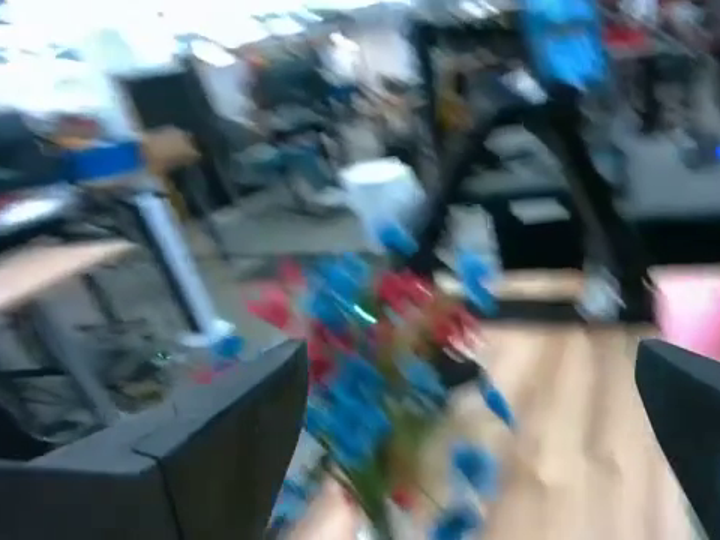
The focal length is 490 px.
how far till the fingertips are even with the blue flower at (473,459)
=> That'd be 141 millimeters.
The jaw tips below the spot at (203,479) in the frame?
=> No.
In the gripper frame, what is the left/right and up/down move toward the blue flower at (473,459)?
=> Move 14 millimeters right and 150 millimeters down.
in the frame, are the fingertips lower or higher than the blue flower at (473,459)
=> In the frame, the fingertips appear higher than the blue flower at (473,459).
